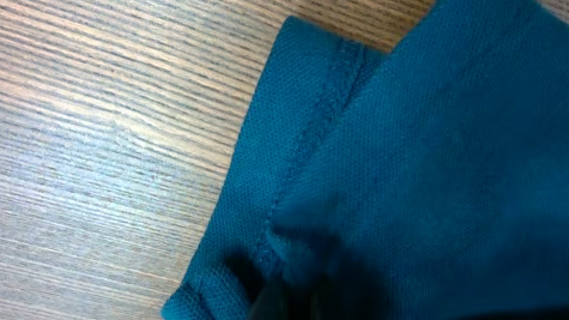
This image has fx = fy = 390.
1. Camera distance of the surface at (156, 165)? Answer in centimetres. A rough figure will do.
14 centimeters, roughly.
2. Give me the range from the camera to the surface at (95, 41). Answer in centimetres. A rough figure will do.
It's about 13 centimeters away.
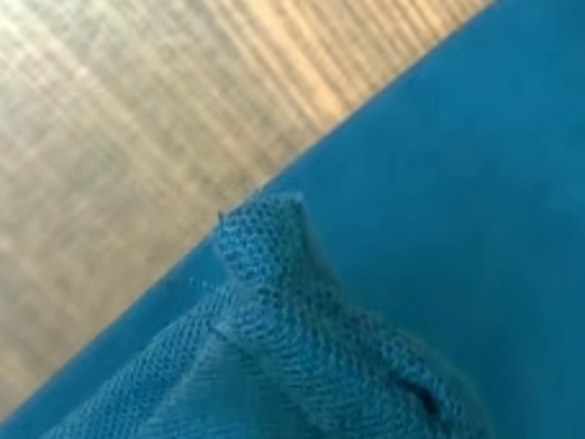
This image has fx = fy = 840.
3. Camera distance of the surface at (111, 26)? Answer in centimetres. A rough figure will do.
16 centimeters, roughly.
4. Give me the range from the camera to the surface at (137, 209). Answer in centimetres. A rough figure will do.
It's about 17 centimeters away.
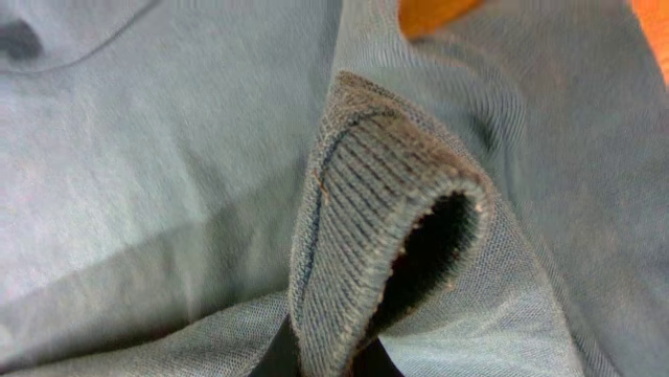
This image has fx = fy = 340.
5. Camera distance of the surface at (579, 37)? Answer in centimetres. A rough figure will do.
13 centimeters, roughly.
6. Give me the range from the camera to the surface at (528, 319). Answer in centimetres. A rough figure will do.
It's about 14 centimeters away.
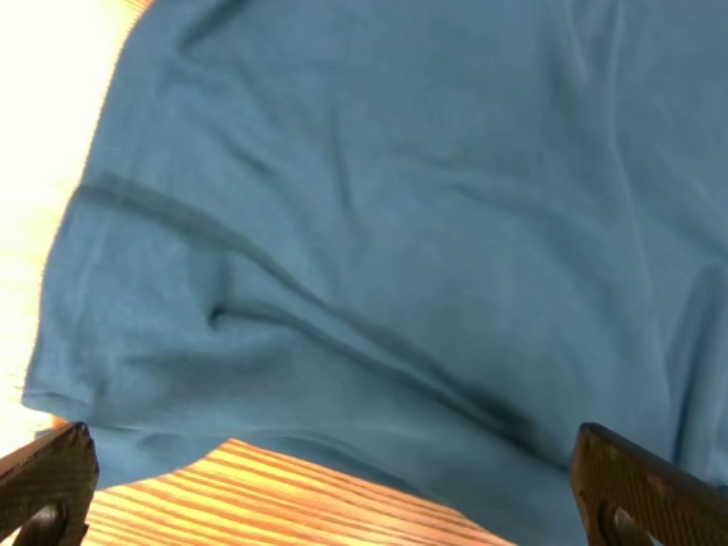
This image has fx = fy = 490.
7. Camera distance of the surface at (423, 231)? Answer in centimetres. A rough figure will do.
29 centimeters, roughly.
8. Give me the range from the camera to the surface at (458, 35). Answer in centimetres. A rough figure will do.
It's about 28 centimeters away.
